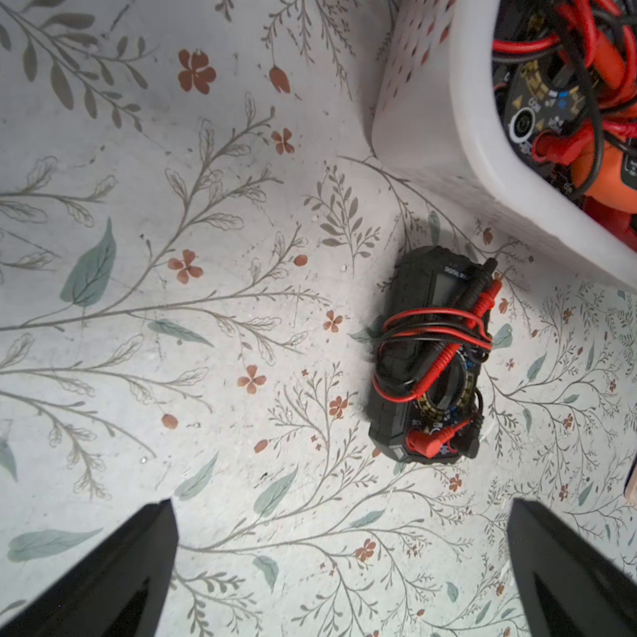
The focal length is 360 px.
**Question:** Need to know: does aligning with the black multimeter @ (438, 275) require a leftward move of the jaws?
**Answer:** No.

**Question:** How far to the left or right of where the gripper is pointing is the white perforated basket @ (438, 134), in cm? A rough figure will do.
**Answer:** About 4 cm to the right.

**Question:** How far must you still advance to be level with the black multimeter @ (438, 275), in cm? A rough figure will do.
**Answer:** Roughly 13 cm ahead of the tips.

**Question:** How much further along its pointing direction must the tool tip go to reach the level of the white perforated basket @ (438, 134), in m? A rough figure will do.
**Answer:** I'd say 0.08 m.

